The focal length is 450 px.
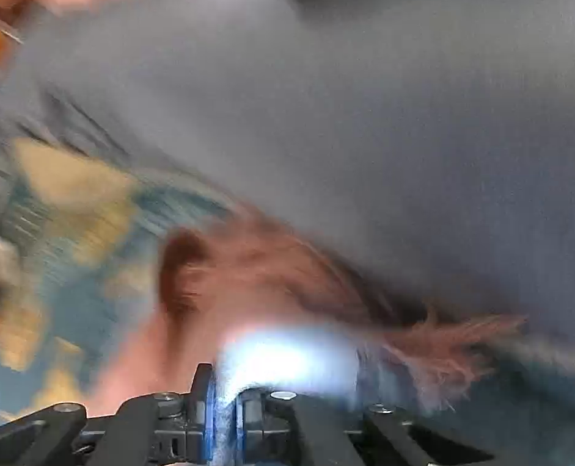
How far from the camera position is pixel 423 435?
0.080 meters

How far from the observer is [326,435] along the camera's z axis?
0.078 metres

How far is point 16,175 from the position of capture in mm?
614

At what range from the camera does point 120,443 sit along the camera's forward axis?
2.70 inches

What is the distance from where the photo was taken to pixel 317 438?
0.077 metres

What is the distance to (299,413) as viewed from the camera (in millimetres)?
88
